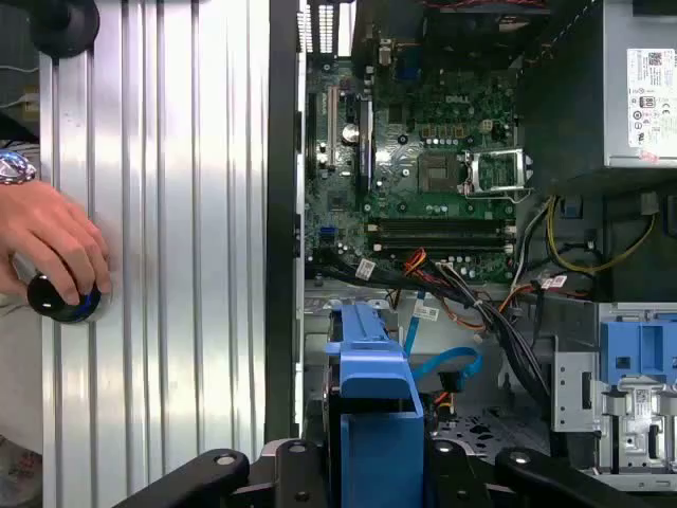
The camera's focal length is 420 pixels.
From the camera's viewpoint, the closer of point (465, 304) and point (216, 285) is point (465, 304).
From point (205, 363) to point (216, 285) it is 0.090 m.
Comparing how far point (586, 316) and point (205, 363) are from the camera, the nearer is point (586, 316).
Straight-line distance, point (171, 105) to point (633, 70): 0.448 m.
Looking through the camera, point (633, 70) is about 0.328 m away.
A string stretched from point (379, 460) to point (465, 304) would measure 0.324 m.
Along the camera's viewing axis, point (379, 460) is 0.107 m out.
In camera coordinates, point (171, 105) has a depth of 0.476 m.
